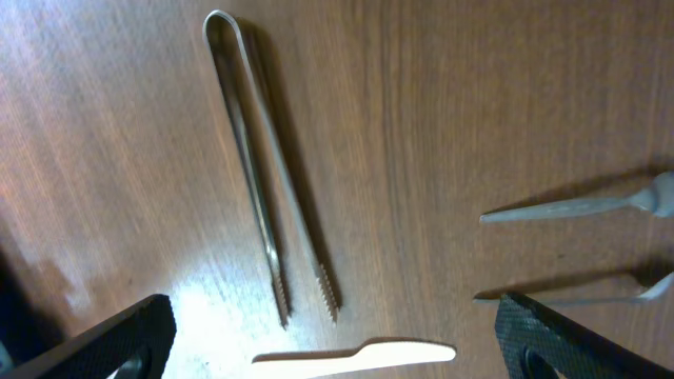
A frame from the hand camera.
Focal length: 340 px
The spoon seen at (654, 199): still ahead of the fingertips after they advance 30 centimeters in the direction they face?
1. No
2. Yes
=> 1. No
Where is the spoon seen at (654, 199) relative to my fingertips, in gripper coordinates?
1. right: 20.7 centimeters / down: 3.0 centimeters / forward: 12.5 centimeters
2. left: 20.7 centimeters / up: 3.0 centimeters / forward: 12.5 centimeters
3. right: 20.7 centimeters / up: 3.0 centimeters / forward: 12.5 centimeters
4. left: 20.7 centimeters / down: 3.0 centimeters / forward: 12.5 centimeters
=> 1. right: 20.7 centimeters / down: 3.0 centimeters / forward: 12.5 centimeters
